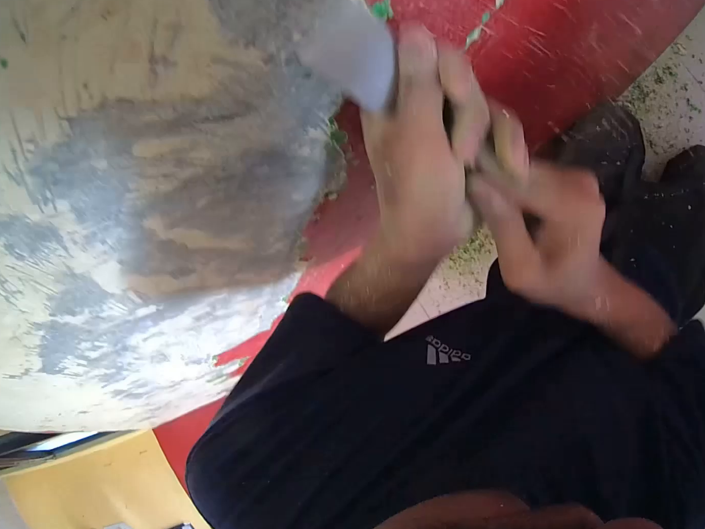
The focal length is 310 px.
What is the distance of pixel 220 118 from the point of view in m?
0.133

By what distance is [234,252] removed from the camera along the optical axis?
10.39 inches

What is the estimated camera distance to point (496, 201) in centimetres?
14.7

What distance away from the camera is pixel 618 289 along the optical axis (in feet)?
0.546

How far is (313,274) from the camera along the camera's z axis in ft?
1.497

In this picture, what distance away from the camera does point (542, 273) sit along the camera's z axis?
0.147m

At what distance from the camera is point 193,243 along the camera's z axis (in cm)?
21.6
